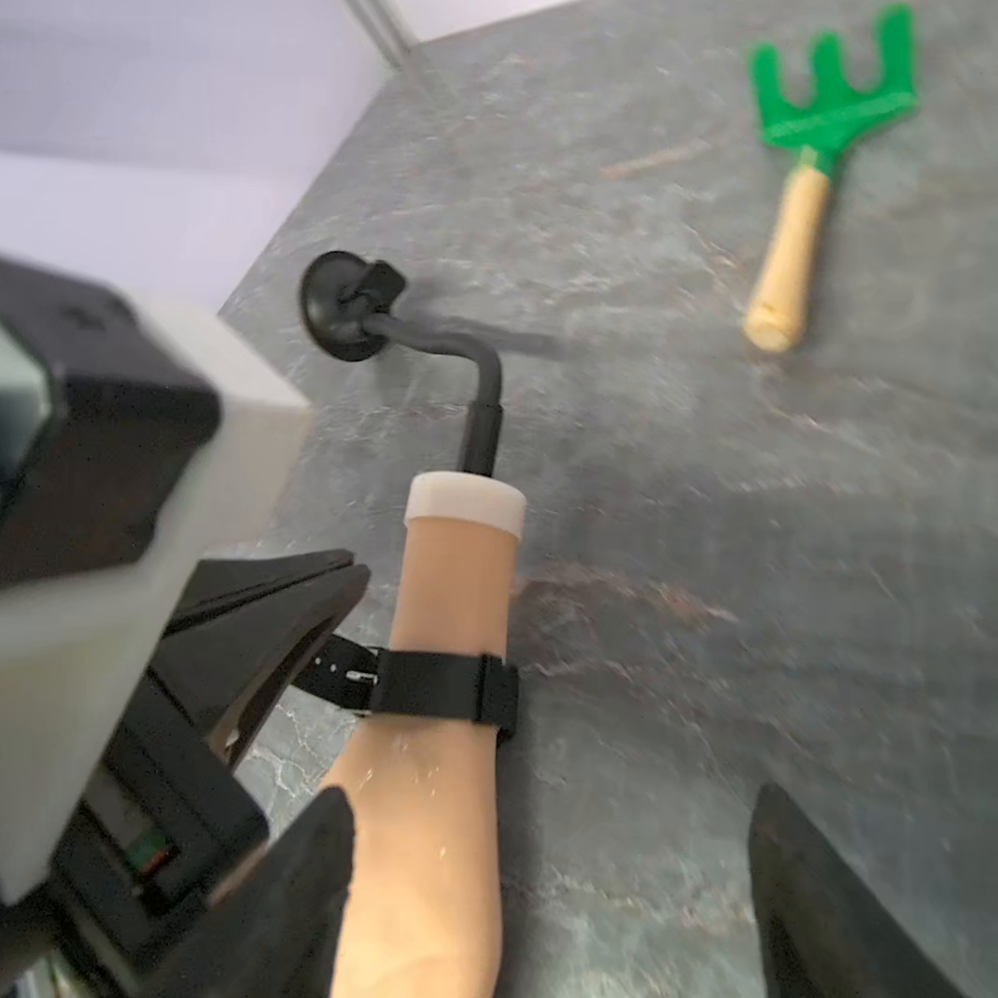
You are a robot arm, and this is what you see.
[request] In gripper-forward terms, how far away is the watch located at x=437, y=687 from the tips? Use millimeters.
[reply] The watch located at x=437, y=687: 100 millimeters.
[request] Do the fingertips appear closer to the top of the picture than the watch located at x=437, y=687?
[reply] No.
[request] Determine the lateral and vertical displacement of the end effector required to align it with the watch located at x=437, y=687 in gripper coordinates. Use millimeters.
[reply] You'd move 38 millimeters to the left and 72 millimeters down.
